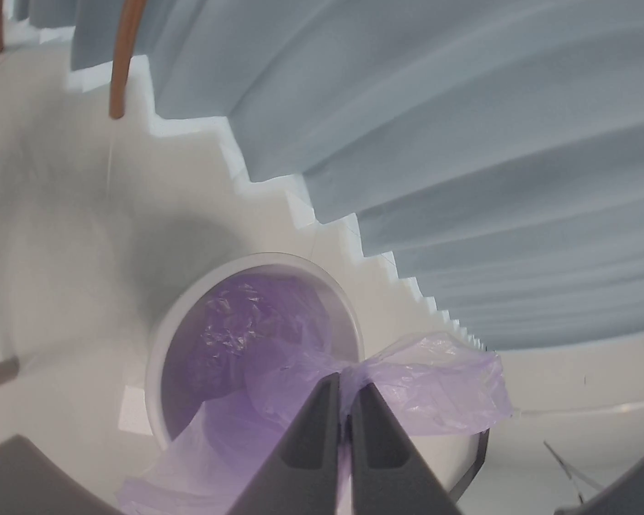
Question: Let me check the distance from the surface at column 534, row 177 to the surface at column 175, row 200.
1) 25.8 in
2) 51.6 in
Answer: 1) 25.8 in

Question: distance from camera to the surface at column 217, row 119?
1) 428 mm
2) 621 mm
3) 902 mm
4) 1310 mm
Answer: 1) 428 mm

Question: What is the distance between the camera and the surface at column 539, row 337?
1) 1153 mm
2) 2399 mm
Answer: 1) 1153 mm

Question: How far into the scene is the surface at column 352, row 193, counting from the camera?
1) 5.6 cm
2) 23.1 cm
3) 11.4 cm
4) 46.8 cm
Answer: 4) 46.8 cm

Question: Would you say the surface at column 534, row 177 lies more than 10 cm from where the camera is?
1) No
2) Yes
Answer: 2) Yes

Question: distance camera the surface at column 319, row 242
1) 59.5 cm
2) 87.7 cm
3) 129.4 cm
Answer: 1) 59.5 cm

